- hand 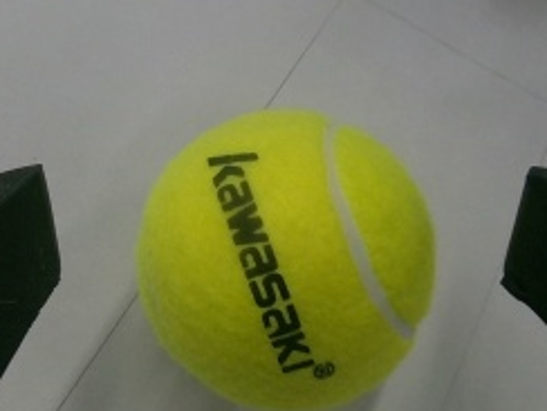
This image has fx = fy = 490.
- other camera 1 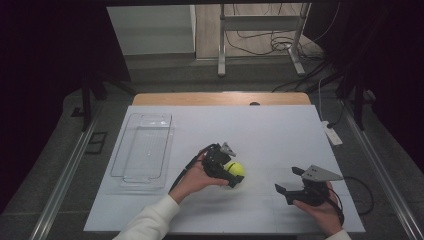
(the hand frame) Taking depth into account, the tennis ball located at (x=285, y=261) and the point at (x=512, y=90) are 15 centimeters apart.
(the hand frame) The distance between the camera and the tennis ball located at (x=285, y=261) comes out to 8 centimeters.
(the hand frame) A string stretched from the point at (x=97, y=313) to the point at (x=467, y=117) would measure 14 centimeters.
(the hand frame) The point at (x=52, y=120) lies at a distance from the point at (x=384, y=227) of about 11 centimeters.
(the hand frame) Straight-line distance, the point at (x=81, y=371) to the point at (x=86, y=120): 8 centimeters.
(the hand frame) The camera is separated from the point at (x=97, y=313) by 13 centimeters.
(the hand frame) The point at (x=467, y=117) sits 18 centimeters from the camera.
